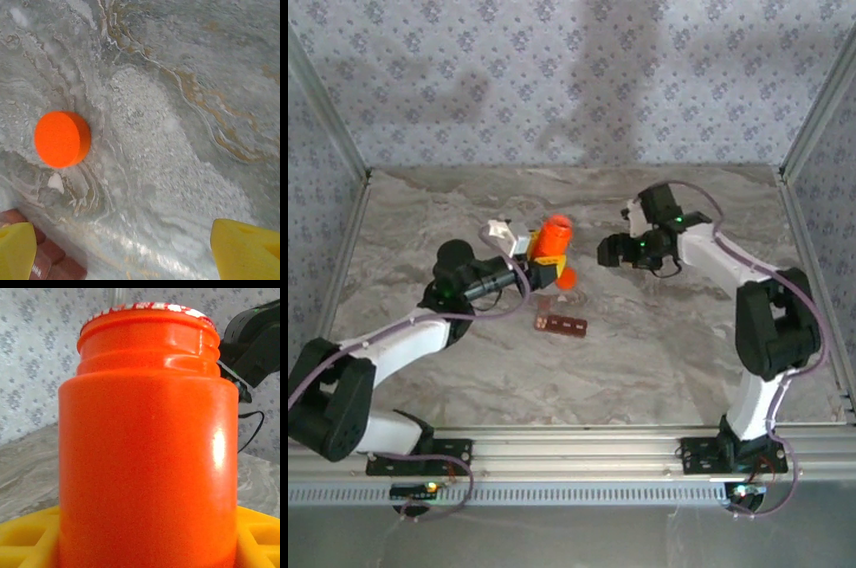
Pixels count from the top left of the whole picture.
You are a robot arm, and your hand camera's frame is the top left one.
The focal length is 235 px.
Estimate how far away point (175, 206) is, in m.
0.180
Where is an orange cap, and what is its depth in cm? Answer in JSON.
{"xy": [62, 139], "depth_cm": 20.2}
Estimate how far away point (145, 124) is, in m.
0.188
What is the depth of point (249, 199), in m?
0.157
